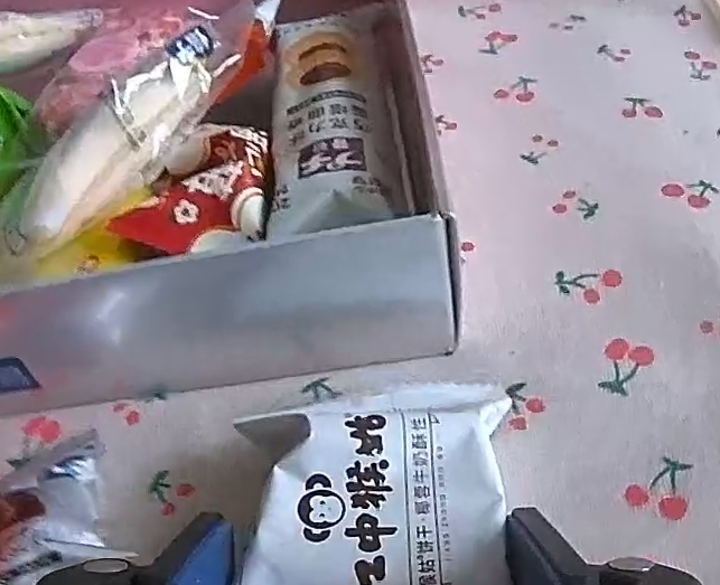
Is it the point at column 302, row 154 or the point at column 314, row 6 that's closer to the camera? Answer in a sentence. Out of the point at column 302, row 154 and the point at column 314, row 6, closest to the camera is the point at column 302, row 154.
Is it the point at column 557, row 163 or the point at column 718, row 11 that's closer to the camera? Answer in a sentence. Out of the point at column 557, row 163 and the point at column 718, row 11, closest to the camera is the point at column 557, row 163.
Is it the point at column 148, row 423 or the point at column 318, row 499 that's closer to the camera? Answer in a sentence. Out of the point at column 148, row 423 and the point at column 318, row 499, closest to the camera is the point at column 318, row 499.
